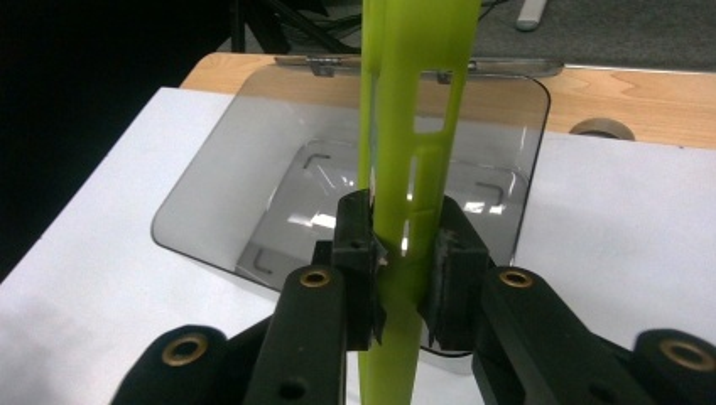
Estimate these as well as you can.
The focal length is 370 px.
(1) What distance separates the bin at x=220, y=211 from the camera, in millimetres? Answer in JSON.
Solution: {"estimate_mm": 307}
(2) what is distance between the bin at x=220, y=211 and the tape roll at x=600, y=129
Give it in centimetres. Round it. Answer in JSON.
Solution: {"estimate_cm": 34}
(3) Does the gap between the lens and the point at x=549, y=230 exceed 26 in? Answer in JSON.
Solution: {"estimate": false}
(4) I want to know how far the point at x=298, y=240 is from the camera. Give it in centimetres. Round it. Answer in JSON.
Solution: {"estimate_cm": 33}
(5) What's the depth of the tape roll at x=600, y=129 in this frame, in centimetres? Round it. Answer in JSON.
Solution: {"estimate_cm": 32}
